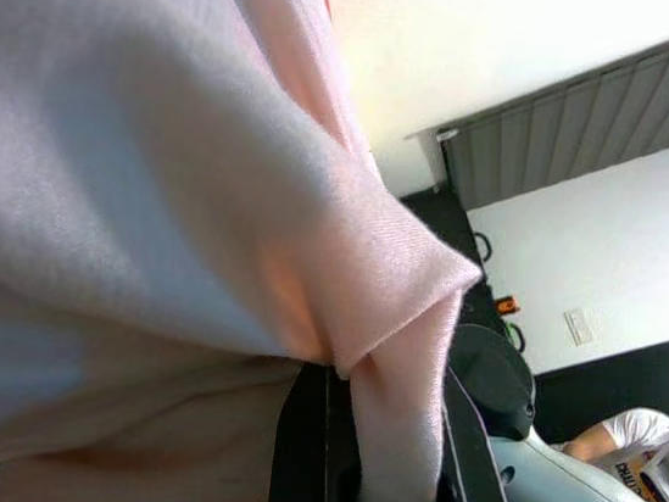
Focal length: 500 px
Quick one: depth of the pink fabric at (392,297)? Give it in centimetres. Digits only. 6.7
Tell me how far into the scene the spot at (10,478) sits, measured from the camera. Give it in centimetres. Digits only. 10.1
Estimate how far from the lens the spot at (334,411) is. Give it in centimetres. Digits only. 7.1
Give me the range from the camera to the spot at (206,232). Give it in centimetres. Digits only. 7.0
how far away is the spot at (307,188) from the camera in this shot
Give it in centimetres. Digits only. 6.5
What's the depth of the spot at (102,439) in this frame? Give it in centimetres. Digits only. 10.0
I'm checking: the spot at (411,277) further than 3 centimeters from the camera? yes
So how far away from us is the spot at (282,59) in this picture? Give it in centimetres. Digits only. 8.7
